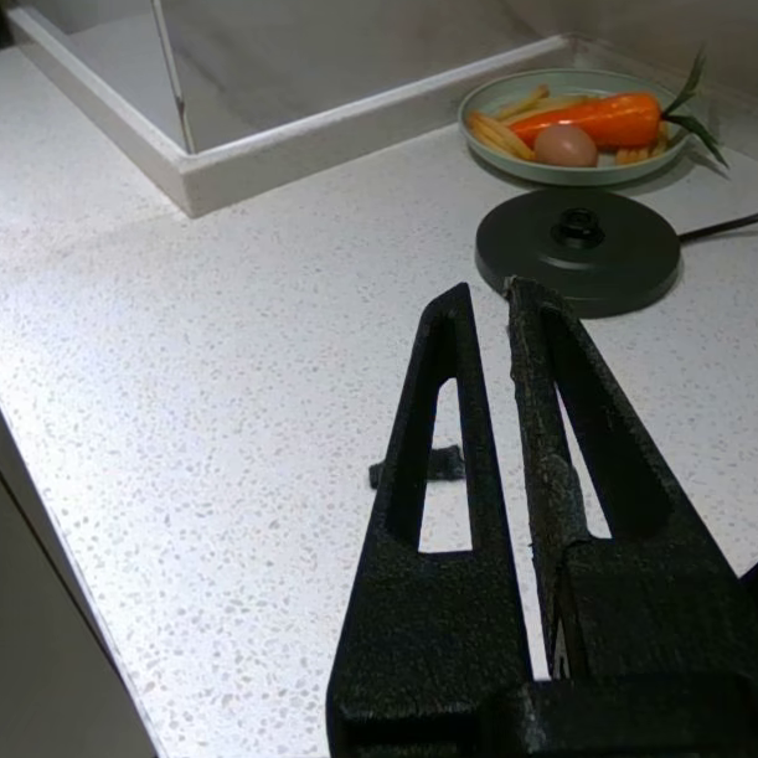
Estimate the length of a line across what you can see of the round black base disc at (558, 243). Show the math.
Actual size ≈ 14.0 cm
Endpoints: (482, 220), (676, 279)
Size in the image = sqrt((676 - 482)^2 + (279 - 220)^2) = 203 px
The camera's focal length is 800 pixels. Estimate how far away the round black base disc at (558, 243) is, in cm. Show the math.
Distance from the camera = focal length * actual size / size in the image = 800 * 14.0 / 203 = 55.2 cm
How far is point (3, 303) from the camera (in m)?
0.54
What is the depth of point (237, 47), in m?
0.58
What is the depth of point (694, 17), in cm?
65.2
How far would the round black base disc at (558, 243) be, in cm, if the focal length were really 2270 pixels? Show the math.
Distance from the camera = focal length * actual size / size in the image = 2270 * 14.0 / 203 = 156.6 cm
